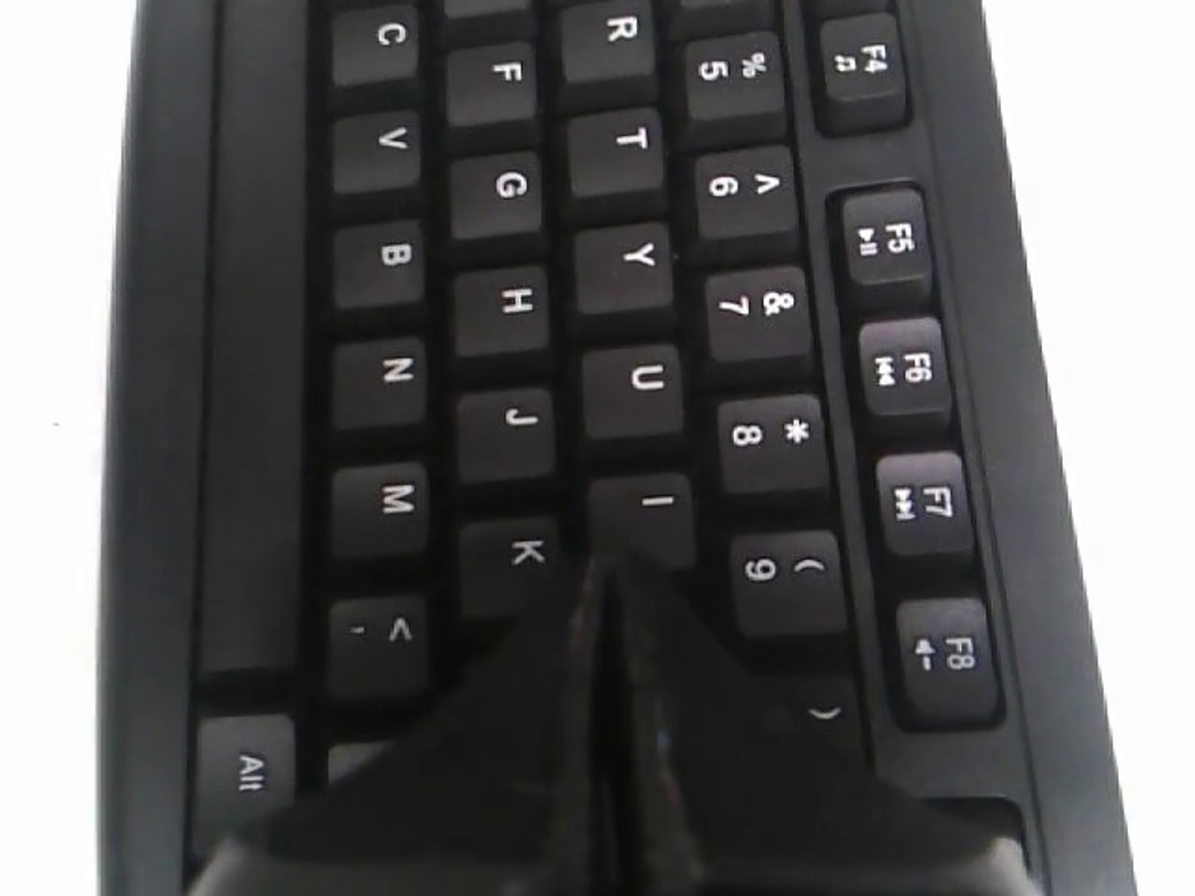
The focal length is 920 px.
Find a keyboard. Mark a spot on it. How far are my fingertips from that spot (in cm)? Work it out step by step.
Where the fingertips would meet: pixel (608, 669), depth ~ 12.0 cm
Keyboard: pixel (505, 290), depth ~ 13.9 cm
Ahead = object depth - fingertip depth = 13.9 - 12.0 = 1.9 cm
Right of the fingertips ~ -1.5 cm
Down from the fingertips ~ -5.2 cm
Straight-line distance = sqrt(ahead**2 + right**2 + down**2) = sqrt(1.9**2 + (-1.5)**2 + (-5.2)**2) = 5.7 cm
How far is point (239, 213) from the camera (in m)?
0.149
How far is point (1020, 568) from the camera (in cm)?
12.3
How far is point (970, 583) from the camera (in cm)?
12.2
